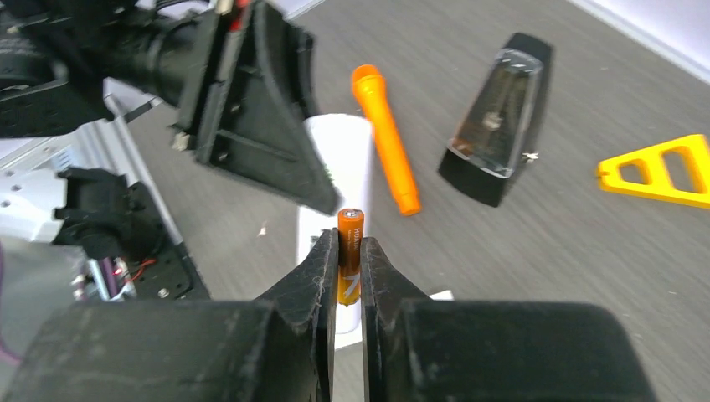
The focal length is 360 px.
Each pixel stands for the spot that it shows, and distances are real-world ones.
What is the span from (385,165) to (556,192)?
218 millimetres

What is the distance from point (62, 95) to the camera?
232mm

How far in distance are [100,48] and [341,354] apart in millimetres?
363

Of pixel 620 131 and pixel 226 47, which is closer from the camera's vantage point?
pixel 226 47

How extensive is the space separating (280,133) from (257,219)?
1.020 feet

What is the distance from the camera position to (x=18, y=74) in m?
0.22

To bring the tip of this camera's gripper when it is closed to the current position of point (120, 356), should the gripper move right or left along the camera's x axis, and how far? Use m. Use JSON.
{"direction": "left", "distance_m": 0.017}

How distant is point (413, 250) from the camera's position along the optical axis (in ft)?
1.48

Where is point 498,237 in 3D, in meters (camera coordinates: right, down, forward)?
(0.173, 0.043, 0.443)

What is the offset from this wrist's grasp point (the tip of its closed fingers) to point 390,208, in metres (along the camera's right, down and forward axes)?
(0.047, -0.008, 0.328)

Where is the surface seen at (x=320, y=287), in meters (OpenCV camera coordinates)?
(-0.009, 0.021, 0.091)

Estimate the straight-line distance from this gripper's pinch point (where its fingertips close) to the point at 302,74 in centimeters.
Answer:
13.8

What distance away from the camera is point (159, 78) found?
224 mm

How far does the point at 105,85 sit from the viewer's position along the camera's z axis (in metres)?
0.26

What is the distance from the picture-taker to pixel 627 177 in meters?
0.45

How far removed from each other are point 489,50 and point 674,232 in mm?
346

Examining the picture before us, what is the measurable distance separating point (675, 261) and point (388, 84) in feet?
1.40

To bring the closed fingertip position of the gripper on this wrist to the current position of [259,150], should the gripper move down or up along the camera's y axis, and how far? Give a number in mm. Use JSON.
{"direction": "up", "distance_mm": 48}

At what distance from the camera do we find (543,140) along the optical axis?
485mm

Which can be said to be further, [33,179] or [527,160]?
[527,160]

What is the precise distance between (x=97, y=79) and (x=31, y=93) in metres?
0.04

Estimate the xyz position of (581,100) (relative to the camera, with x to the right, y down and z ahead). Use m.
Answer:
(0.313, -0.141, 0.500)

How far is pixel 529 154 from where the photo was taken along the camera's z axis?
0.43m

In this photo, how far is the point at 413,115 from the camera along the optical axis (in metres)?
0.53

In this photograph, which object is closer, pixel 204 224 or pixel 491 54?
pixel 204 224

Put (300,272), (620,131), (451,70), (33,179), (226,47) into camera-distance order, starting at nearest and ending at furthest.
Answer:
(300,272) → (226,47) → (33,179) → (620,131) → (451,70)

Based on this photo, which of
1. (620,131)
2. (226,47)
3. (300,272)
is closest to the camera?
(300,272)
